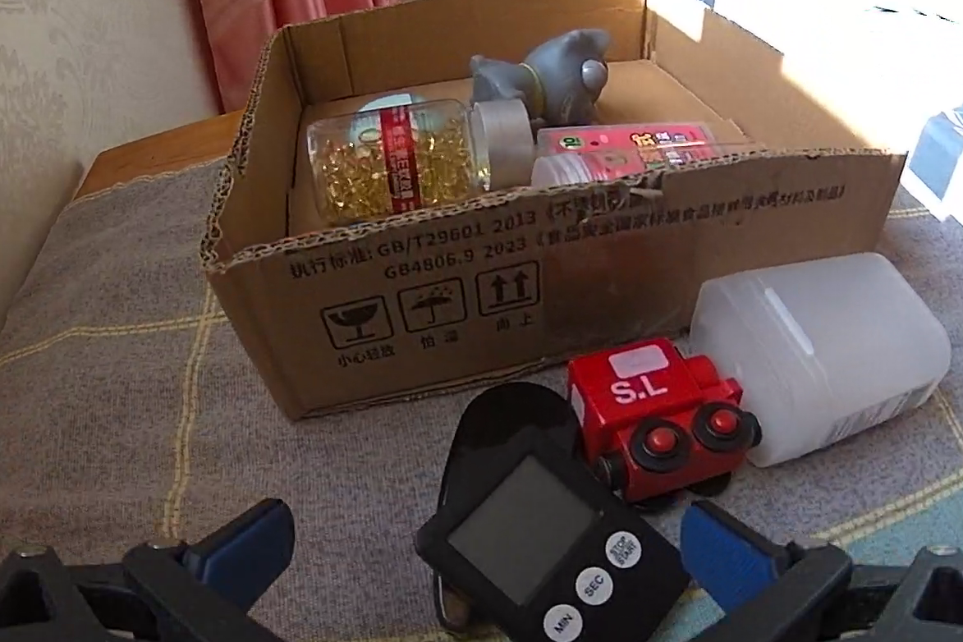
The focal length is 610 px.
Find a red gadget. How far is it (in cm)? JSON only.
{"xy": [665, 426], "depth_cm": 17.7}
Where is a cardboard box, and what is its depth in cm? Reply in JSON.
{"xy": [492, 286], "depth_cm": 18.9}
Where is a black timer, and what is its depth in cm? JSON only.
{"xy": [551, 556], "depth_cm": 16.3}
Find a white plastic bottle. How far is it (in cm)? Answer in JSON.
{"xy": [833, 345], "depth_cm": 17.5}
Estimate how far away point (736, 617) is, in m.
0.07
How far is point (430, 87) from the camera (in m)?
0.37
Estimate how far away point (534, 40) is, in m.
0.36
